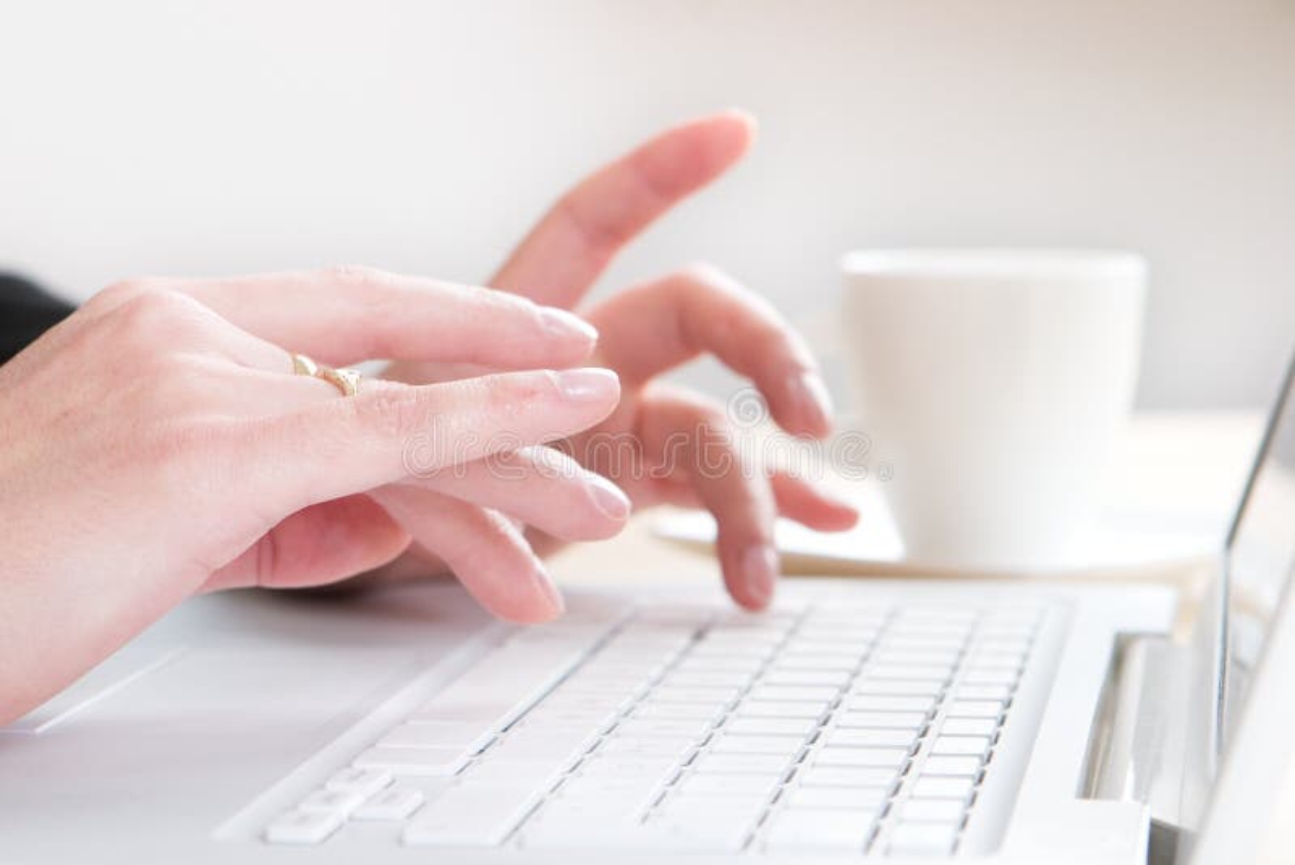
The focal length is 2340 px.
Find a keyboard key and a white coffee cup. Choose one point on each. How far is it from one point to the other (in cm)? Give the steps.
Keyboard key: pixel (471, 815), depth ≈ 33.3 cm
White coffee cup: pixel (991, 392), depth ≈ 53.4 cm
Gap in the image plane ≈ 12.1 cm
Depth gap = 53.4 − 33.3 = 20.1 cm
Distance = √(gap in the image plane² + depth gap²) = √(12.1² + 20.1²) = 23.5 cm
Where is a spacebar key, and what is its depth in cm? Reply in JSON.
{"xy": [502, 686], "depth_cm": 40.9}
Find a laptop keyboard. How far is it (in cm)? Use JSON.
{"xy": [698, 737], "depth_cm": 37.0}
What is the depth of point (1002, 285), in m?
0.528
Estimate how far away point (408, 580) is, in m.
0.522
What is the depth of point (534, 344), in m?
0.423
